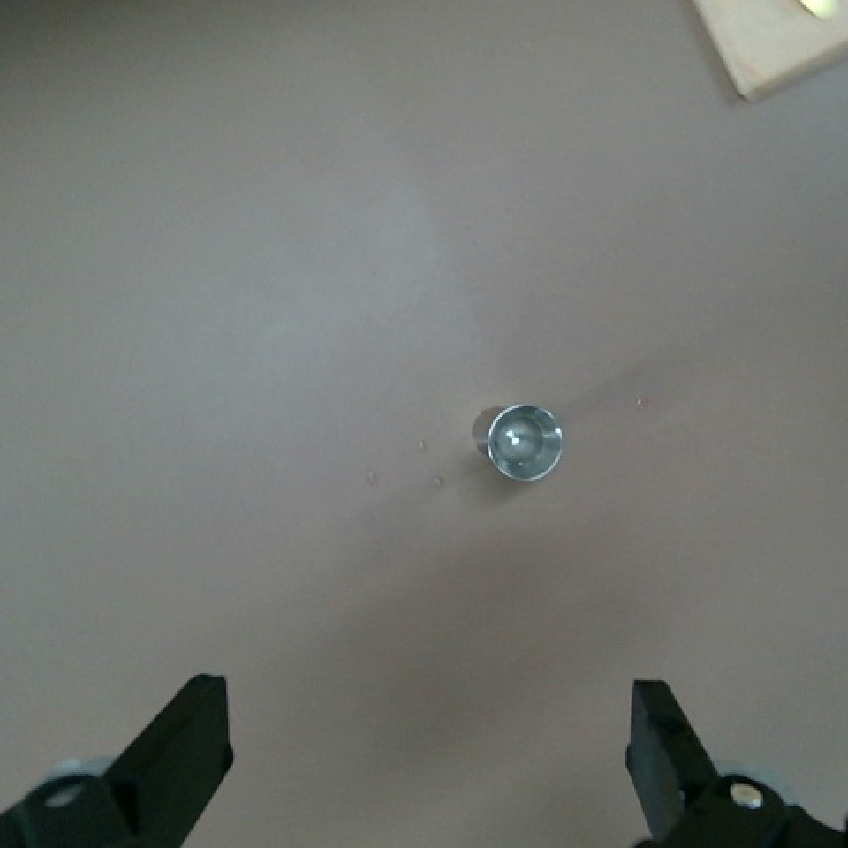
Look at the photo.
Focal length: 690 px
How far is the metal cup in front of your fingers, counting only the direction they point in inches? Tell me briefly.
15.1 inches in the pointing direction.
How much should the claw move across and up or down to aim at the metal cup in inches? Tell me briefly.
1.7 inches right and 0.9 inches up.
